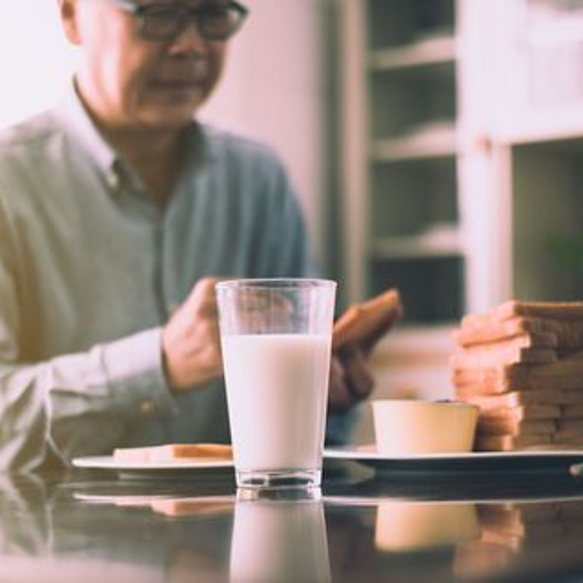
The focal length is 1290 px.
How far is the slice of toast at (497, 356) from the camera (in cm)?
110.9
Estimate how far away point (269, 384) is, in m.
0.887
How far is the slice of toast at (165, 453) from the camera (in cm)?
107.0
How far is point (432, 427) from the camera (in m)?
1.059
